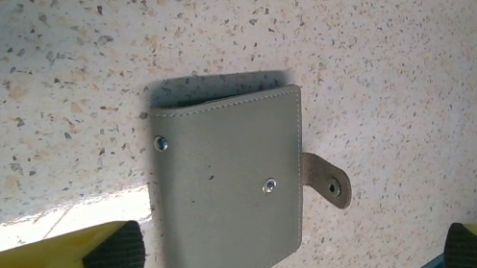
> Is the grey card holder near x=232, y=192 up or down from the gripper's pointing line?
Down.
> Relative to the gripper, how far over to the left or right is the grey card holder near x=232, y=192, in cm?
Left by 3 centimeters.
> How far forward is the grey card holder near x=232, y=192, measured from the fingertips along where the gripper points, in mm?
79 millimeters.
